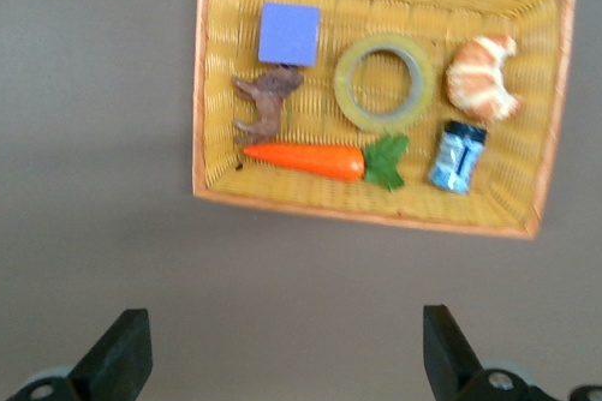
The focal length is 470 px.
lateral gap from the gripper to the tape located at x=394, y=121: 10.2 centimetres right
the croissant located at x=477, y=91 left or right of hand: right
Wrist image vertical direction from the gripper axis for the tape: up
the tape camera range: 53.8 centimetres
the croissant located at x=477, y=91 vertical displacement from gripper boresight, wrist camera: 7.7 centimetres up
